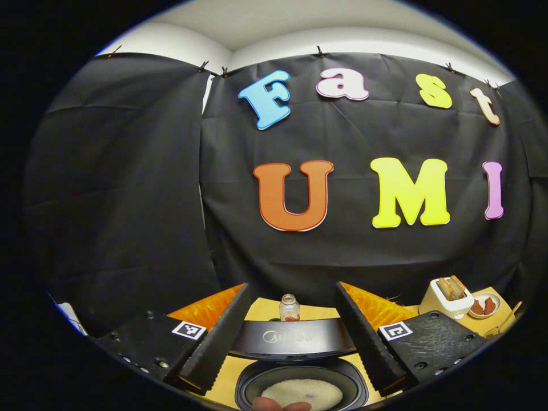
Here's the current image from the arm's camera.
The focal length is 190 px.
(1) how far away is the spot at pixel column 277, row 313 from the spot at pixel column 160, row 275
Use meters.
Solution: It's about 0.496 m.
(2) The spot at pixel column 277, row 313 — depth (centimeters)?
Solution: Approximately 53.7 cm.
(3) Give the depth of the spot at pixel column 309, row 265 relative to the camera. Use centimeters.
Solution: That's 63.5 cm.
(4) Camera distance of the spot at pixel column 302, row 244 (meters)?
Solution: That's 0.666 m.
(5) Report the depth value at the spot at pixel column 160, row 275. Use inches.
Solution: Roughly 23.3 in.
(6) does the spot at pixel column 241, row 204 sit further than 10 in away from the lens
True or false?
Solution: true
